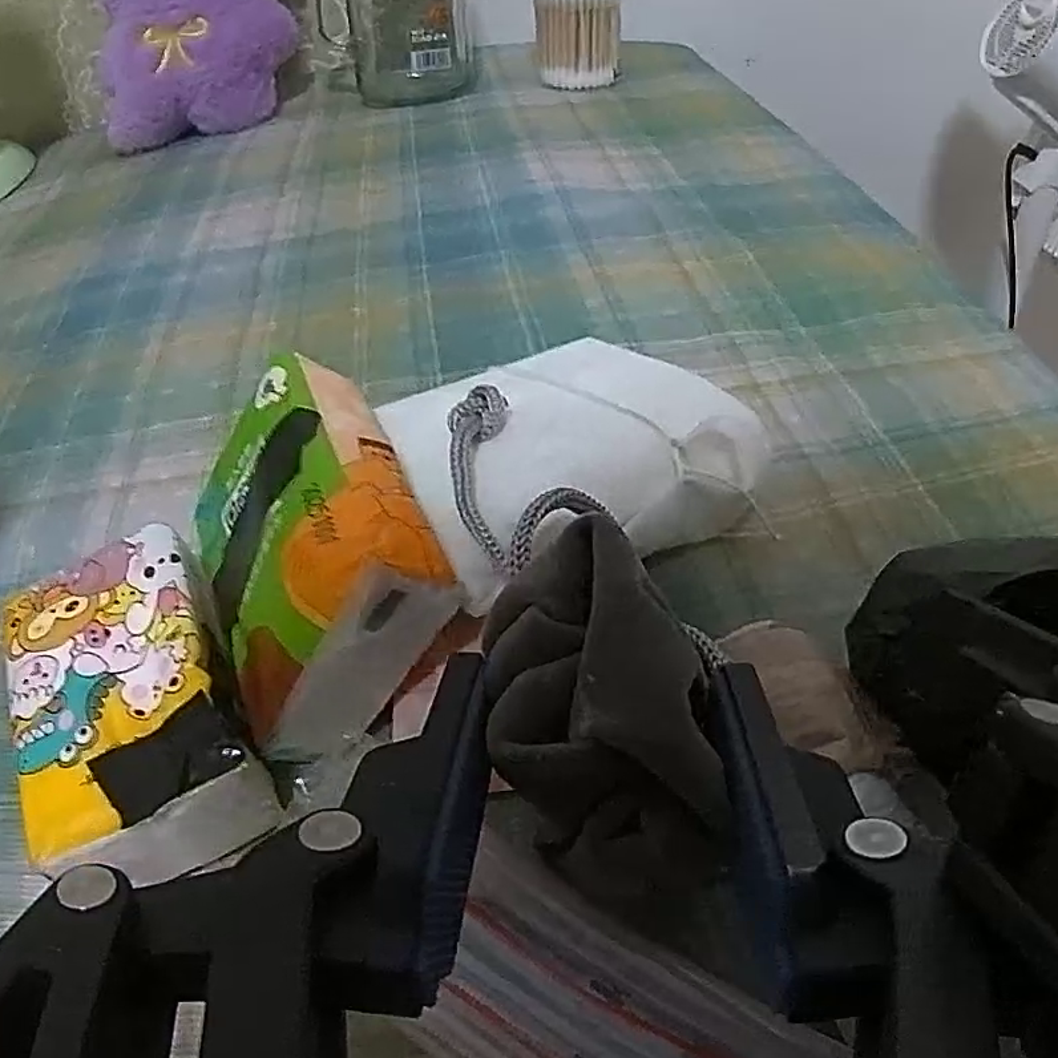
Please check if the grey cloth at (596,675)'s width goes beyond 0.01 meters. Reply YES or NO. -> YES
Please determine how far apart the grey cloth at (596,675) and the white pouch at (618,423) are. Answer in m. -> ~0.090 meters
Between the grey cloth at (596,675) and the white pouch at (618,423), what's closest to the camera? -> It's the grey cloth.
